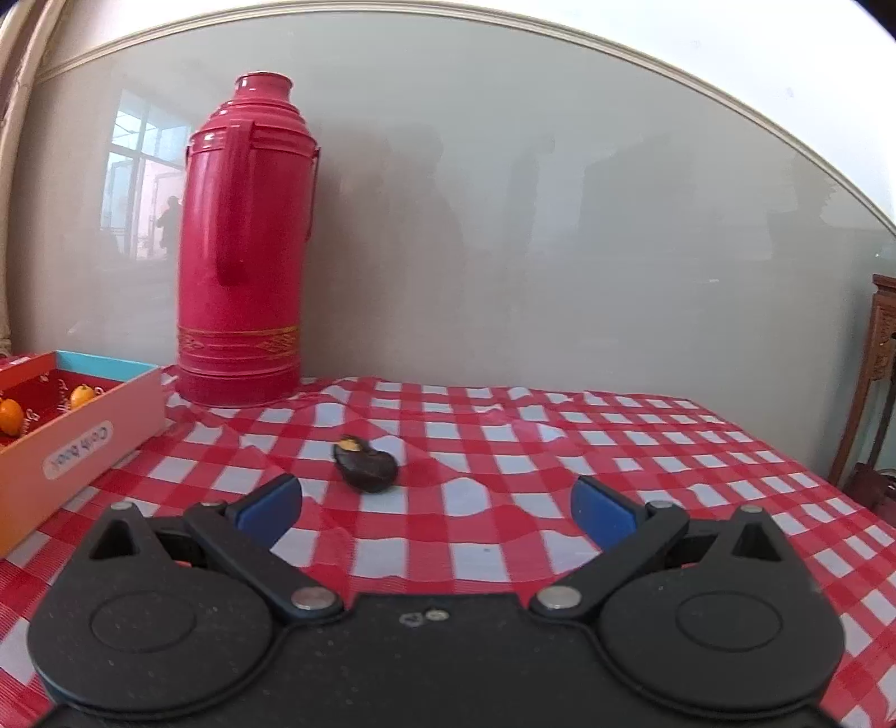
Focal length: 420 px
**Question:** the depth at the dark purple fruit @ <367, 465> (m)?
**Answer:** About 0.273m.

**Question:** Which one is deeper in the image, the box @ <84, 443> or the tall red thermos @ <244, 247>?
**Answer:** The tall red thermos.

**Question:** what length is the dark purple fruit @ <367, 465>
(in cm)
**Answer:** About 4.8cm.

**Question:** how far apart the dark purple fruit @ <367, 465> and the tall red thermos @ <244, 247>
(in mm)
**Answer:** About 238mm.

